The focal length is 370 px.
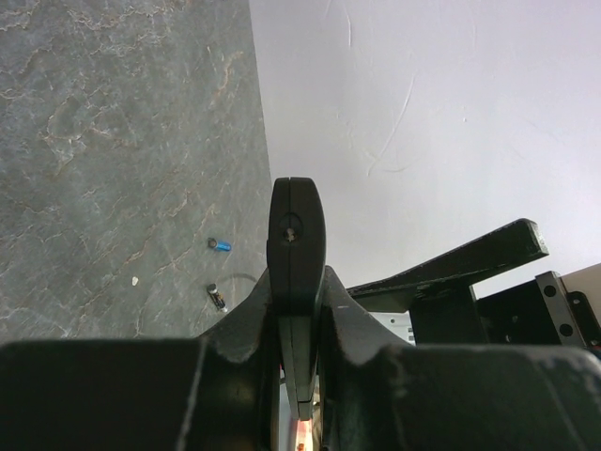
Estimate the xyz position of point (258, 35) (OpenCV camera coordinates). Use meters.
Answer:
(-0.084, -0.337, 0.644)

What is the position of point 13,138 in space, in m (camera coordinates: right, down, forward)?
(-0.136, -0.041, 0.169)

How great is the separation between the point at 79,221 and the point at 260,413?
18.6cm

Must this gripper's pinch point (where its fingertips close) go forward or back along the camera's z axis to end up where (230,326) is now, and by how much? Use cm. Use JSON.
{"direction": "back", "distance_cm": 6.3}

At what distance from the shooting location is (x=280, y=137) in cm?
70.8

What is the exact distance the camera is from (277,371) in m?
0.10

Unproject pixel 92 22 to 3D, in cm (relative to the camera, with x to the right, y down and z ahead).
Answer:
(-13.3, -12.7, 22.7)

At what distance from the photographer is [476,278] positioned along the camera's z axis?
0.20m

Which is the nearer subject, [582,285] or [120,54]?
[582,285]

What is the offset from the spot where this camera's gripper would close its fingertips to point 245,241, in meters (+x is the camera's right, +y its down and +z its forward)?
(-0.084, 0.003, 0.372)

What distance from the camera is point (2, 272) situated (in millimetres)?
161

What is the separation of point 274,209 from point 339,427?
4.8 centimetres

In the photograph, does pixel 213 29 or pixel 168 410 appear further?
pixel 213 29

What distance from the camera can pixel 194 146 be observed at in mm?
366

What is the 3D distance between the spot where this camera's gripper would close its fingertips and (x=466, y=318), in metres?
0.12

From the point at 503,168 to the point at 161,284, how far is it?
0.66 m

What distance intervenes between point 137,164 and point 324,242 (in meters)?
0.23

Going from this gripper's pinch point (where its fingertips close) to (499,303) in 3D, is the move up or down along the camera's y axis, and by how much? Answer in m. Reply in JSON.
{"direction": "down", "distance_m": 0.025}

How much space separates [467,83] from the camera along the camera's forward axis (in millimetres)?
652

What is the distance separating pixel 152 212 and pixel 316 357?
220 millimetres

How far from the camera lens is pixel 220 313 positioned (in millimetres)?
409

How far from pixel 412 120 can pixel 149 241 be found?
55.5 cm

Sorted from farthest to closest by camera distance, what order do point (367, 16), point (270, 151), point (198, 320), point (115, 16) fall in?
point (270, 151), point (367, 16), point (198, 320), point (115, 16)

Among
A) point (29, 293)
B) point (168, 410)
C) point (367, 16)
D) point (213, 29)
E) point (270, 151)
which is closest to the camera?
point (168, 410)

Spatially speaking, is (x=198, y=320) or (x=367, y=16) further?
(x=367, y=16)

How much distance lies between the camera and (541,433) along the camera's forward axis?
2.9 cm

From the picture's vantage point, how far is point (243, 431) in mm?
65
